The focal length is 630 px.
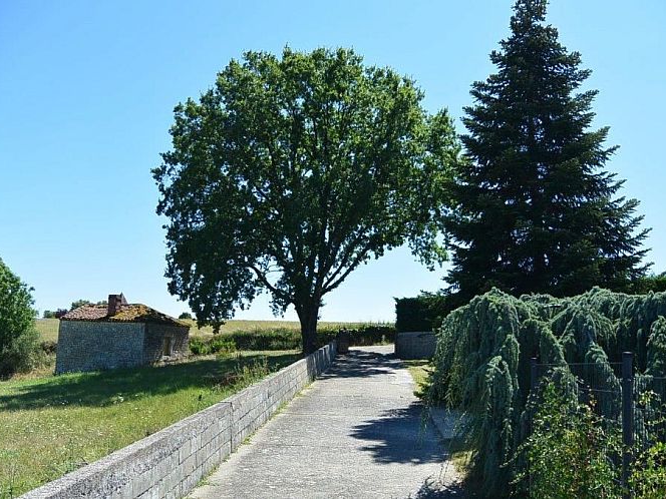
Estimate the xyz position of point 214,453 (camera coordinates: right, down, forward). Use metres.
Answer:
(-1.69, 2.90, 8.99)

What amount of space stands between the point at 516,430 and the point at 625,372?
79.2 inches

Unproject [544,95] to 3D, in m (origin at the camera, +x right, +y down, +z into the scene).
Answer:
(5.69, -4.15, 16.82)

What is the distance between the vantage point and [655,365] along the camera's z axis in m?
6.65

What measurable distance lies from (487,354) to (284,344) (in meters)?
44.3

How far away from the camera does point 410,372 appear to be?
2669 cm

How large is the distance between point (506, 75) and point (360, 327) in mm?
37328

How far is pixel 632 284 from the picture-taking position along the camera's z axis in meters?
15.5

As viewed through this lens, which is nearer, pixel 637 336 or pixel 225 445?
pixel 637 336

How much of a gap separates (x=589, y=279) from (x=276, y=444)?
8254 millimetres

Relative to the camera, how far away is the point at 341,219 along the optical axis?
32781 millimetres

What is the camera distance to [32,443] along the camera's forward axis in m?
12.5

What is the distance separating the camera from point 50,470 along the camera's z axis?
7.58 meters

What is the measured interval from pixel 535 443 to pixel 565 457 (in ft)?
1.87

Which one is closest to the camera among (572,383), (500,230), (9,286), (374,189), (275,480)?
(572,383)

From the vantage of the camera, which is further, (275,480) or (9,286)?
(9,286)

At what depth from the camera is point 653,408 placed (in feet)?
20.3

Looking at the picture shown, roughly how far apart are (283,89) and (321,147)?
3.61 meters

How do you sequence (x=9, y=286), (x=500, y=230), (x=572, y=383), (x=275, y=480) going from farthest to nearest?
1. (x=9, y=286)
2. (x=500, y=230)
3. (x=275, y=480)
4. (x=572, y=383)

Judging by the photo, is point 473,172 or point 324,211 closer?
point 473,172

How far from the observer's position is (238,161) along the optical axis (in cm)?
3178

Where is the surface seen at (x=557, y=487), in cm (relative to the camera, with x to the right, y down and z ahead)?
(172, 183, 479)

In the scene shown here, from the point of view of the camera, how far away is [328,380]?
74.6 ft
